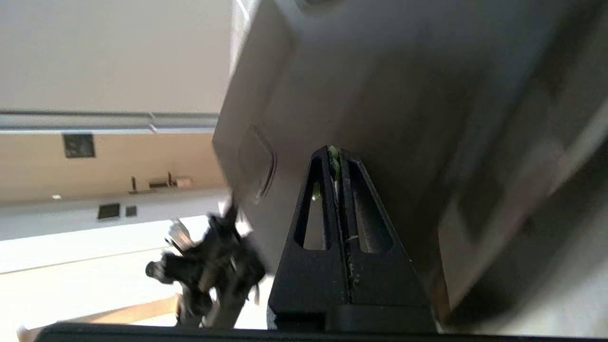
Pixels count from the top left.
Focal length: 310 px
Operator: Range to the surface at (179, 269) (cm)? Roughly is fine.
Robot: 58 cm
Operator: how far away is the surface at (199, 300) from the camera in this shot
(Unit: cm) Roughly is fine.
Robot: 62 cm
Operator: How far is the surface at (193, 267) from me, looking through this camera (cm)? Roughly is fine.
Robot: 60 cm
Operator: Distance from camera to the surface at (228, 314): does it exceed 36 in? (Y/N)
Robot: N
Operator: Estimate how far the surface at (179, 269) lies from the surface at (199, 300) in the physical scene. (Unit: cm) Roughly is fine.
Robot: 9 cm
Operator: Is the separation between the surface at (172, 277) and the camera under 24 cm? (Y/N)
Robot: N
